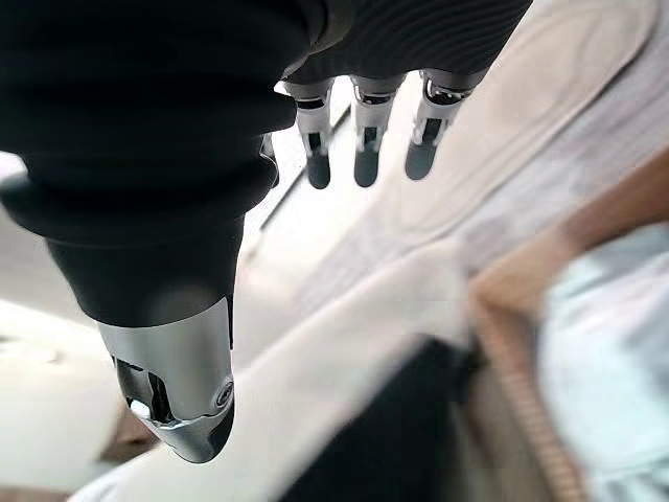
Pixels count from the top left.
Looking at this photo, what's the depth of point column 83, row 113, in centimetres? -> About 4.7 cm.
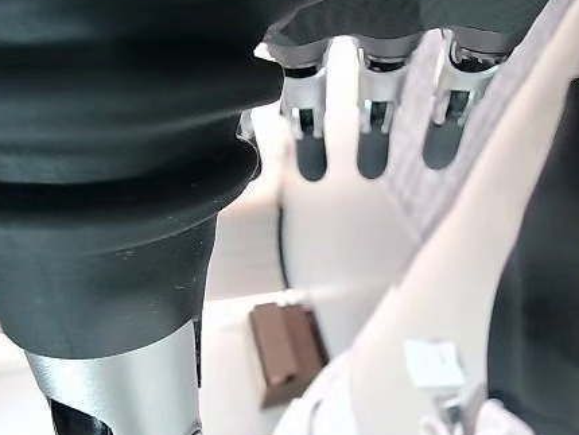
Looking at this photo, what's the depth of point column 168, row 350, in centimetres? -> About 7.6 cm.
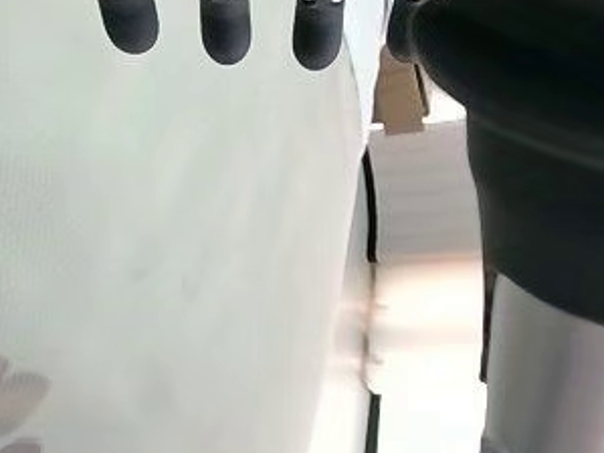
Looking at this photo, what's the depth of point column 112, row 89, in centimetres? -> About 28.5 cm.
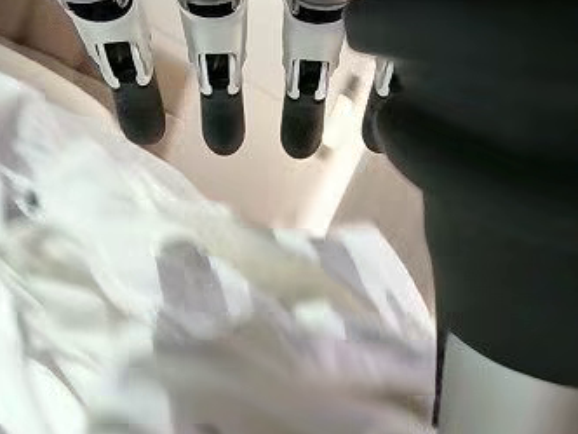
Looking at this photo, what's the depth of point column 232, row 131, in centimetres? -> About 16.3 cm.
